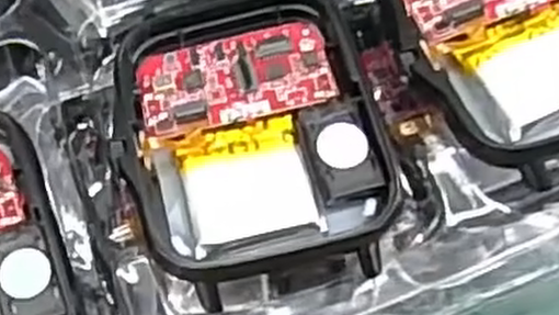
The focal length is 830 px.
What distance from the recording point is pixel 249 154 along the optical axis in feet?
0.420

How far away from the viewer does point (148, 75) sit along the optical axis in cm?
13.2

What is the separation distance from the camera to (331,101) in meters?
0.130

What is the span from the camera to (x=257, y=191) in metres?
0.126

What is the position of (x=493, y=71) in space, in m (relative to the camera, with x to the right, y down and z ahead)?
(0.033, -0.014, 0.136)

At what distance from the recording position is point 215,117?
12.9 centimetres

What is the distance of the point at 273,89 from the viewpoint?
0.131 meters

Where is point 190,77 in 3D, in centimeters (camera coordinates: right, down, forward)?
(-1.4, -1.3, 13.2)

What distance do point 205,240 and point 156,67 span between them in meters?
0.030

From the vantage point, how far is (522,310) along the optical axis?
0.613ft

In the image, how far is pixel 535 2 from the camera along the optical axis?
0.456ft

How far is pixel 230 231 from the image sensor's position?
12.2 centimetres

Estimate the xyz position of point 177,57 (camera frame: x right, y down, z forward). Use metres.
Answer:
(-0.017, -0.016, 0.133)
